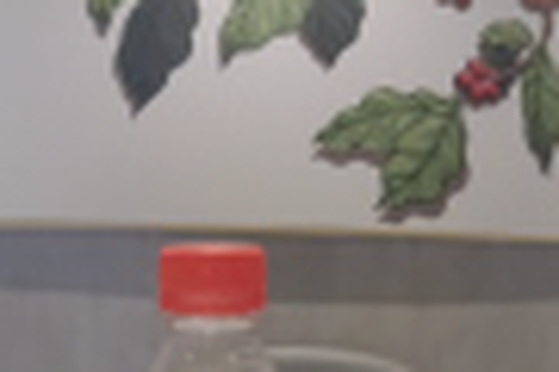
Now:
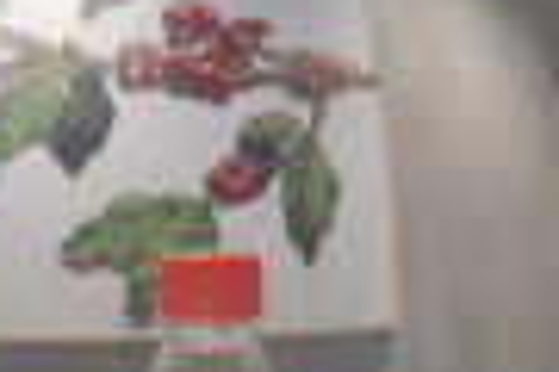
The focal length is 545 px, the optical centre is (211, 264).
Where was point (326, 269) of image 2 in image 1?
[558, 177]
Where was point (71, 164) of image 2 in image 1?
[325, 55]
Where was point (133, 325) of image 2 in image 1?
[387, 219]
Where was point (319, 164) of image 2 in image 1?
[551, 76]
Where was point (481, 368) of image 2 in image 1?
out of view
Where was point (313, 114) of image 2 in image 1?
[543, 27]
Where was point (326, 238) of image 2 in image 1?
out of view
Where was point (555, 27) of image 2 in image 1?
out of view
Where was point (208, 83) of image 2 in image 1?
out of view
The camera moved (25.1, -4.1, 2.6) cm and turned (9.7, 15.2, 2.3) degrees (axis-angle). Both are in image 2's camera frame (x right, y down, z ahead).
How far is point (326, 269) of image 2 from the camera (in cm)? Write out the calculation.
In image 1: (558, 177)
Lens distortion: too large to triangulate
Depth by eye ≈ 137.2 cm
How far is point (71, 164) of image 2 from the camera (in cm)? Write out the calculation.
In image 1: (325, 55)
Lens distortion: too large to triangulate
Depth by eye ≈ 125.0 cm
